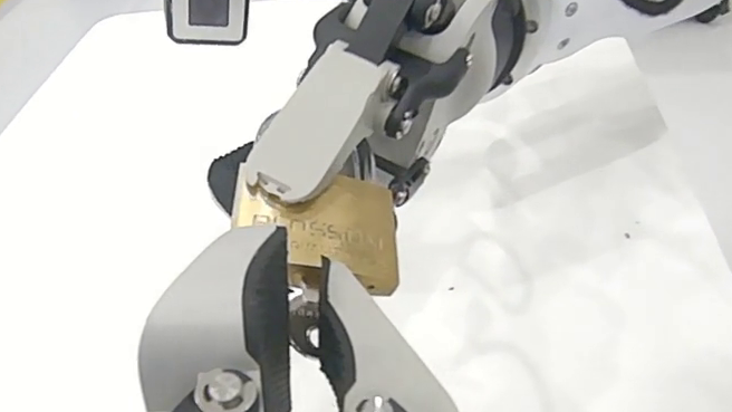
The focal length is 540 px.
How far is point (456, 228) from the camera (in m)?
0.359
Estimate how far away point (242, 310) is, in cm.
10.2
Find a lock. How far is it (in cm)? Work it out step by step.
Location: (344, 229)
Edges: (232, 215), (396, 239)
Span in the image = √((396 − 232)² + (239 − 215)²) = 166 px
True span ≈ 4.4 cm
Depth = focal length × true span ÷ span in the image = 540 × 4.4 ÷ 166 = 14.3 cm
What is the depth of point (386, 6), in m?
0.151
